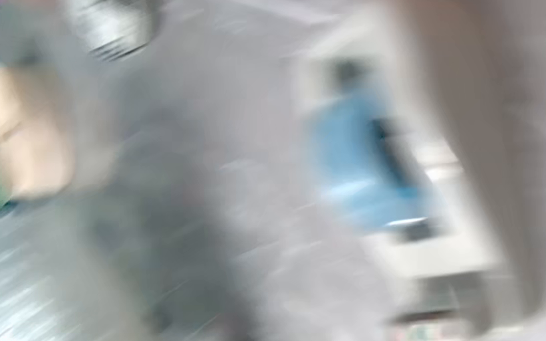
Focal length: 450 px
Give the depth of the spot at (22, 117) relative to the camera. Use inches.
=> 22.2 inches
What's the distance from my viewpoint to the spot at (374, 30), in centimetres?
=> 13.6 centimetres
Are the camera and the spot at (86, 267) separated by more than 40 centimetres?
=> no
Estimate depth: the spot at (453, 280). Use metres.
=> 0.143 metres
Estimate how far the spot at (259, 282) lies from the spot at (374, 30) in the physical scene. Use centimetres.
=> 20.5 centimetres
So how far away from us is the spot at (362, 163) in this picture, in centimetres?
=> 13.4 centimetres
